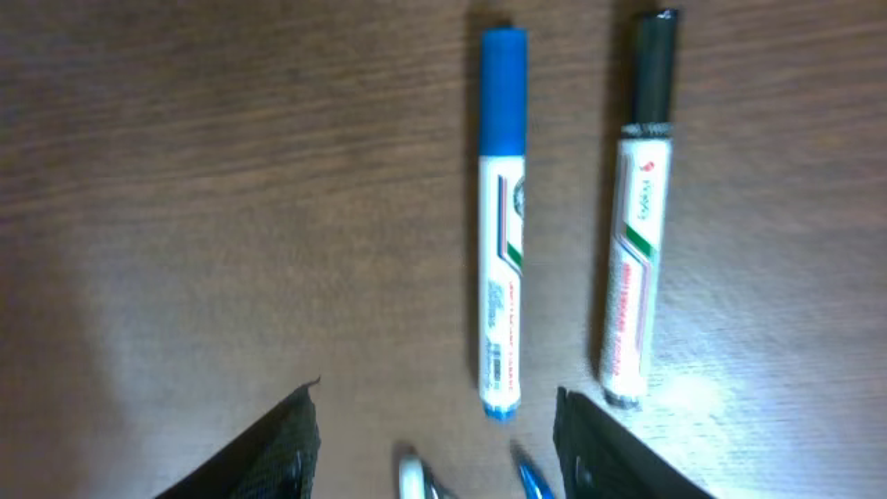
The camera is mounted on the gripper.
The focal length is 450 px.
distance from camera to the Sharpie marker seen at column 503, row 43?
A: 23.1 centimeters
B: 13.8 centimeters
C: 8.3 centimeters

B

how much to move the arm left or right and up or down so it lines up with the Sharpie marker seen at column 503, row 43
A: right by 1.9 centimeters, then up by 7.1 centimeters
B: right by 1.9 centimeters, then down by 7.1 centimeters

A

